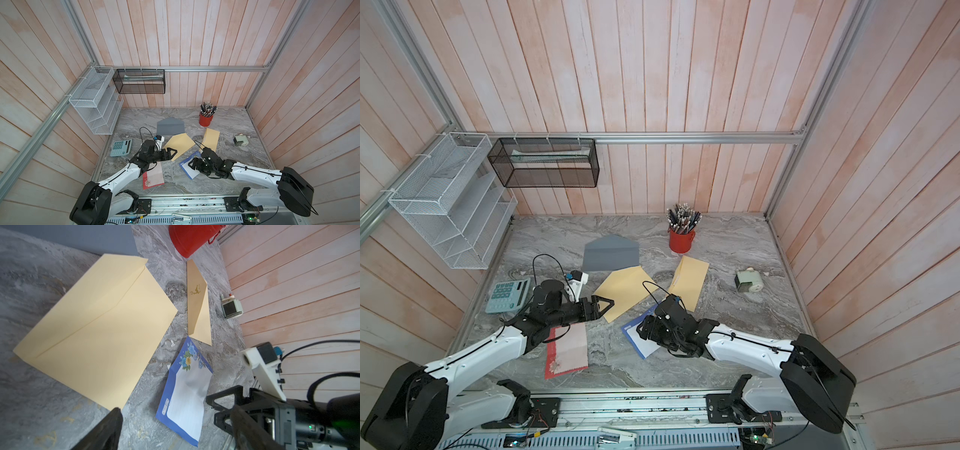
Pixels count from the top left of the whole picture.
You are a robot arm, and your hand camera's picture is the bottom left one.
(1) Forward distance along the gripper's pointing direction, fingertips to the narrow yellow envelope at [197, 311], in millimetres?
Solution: 233 mm
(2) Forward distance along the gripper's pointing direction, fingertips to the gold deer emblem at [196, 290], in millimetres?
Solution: 274 mm
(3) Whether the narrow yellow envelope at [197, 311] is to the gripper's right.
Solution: yep
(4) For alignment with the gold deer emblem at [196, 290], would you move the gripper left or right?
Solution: right
